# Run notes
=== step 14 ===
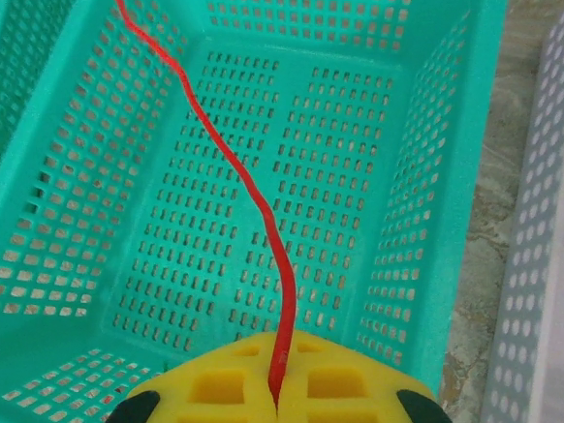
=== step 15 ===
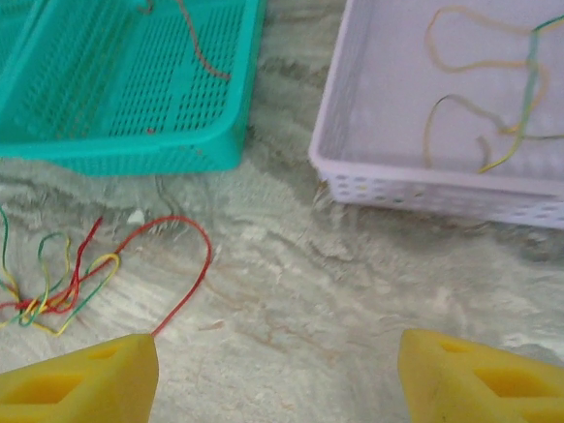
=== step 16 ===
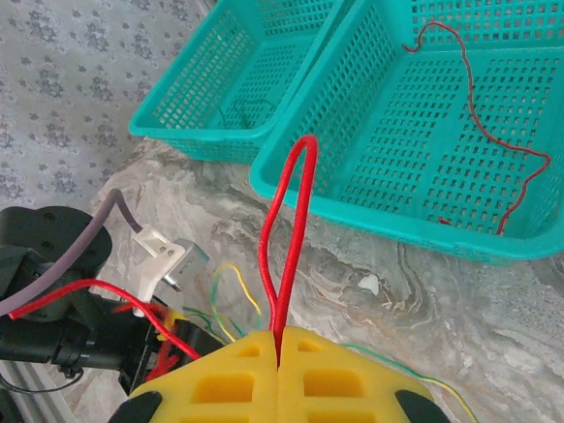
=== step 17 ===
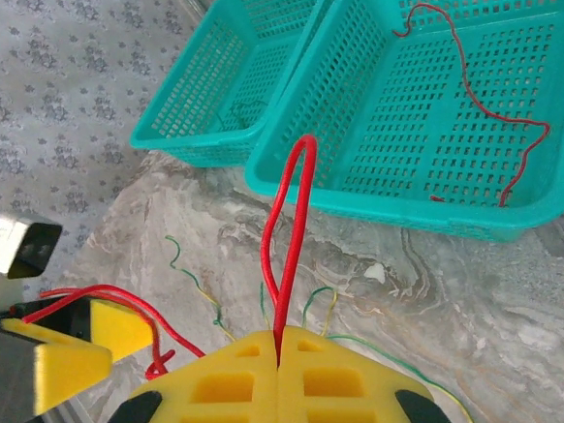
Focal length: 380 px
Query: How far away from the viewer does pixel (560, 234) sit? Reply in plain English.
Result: Somewhere near 0.302 m.
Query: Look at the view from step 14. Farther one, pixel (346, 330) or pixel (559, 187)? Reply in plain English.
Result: Pixel (346, 330), by depth.
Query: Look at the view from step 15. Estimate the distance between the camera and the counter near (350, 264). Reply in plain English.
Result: About 0.327 m from the camera.
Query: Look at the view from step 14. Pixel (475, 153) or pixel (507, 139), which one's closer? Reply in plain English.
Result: Pixel (475, 153), I think.
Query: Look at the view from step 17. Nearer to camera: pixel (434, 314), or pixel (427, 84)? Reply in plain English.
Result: Pixel (434, 314) is closest.
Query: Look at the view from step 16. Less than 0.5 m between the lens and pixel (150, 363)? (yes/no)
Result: Yes
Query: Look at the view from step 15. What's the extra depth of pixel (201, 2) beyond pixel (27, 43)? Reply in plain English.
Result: That's about 0.127 m.
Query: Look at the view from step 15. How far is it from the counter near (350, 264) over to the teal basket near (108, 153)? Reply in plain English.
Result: They're about 0.223 m apart.
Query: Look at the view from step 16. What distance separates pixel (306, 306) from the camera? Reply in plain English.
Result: It's roughly 0.386 m from the lens.
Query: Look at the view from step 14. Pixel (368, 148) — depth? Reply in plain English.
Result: The depth is 0.299 m.
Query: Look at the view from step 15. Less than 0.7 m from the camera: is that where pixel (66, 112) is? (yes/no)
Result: Yes
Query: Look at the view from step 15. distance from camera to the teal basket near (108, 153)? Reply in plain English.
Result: Looks like 0.305 m.
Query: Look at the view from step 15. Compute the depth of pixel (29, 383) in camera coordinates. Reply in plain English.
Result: It's roughly 0.069 m from the lens.
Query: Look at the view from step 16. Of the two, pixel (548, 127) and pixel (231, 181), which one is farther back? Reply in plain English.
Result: The more distant is pixel (231, 181).
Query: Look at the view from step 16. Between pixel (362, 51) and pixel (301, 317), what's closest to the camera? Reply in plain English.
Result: Closer: pixel (301, 317)
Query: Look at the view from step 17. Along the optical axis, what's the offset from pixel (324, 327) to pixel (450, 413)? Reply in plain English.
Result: Something like -0.082 m.
